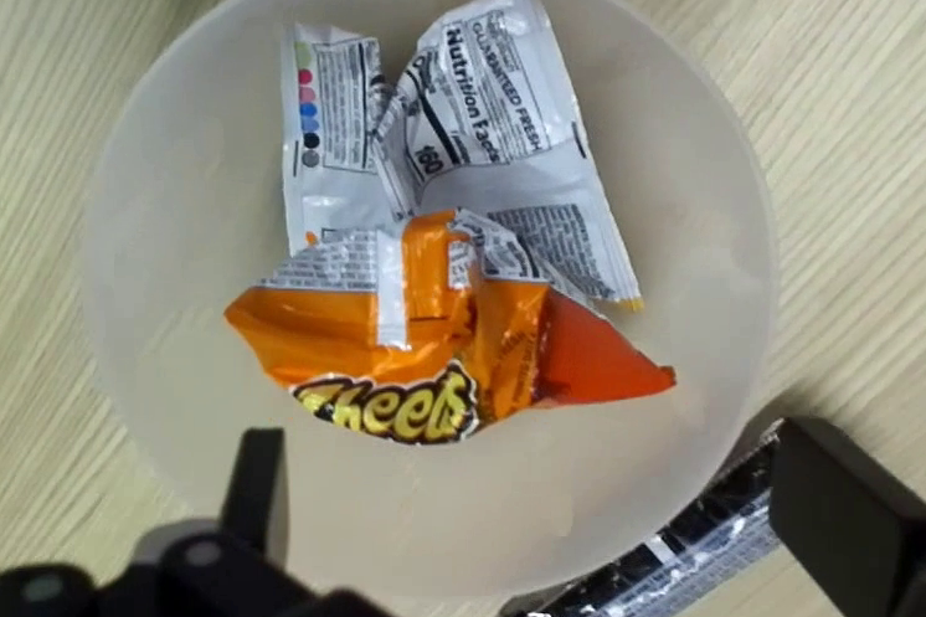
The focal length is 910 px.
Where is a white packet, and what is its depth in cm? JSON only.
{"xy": [482, 142], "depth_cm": 27.8}
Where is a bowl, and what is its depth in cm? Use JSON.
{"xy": [493, 514], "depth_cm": 31.8}
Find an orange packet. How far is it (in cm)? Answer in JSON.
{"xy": [421, 332], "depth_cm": 25.9}
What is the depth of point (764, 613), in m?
0.380
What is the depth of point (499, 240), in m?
0.253
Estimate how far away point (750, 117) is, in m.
0.305
